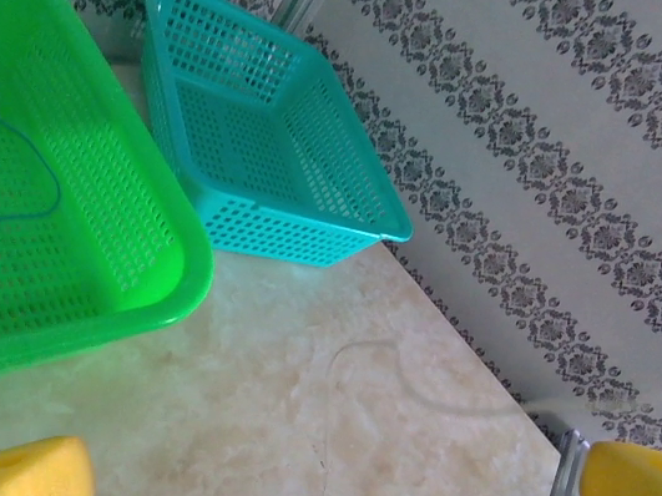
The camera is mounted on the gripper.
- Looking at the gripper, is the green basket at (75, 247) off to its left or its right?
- left
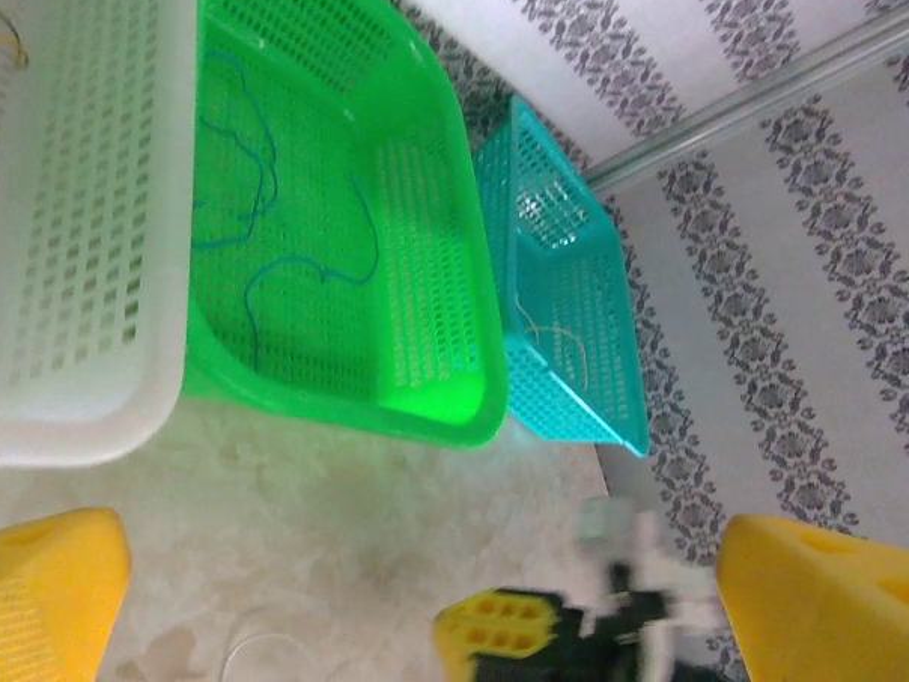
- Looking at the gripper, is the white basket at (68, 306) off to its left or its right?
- left
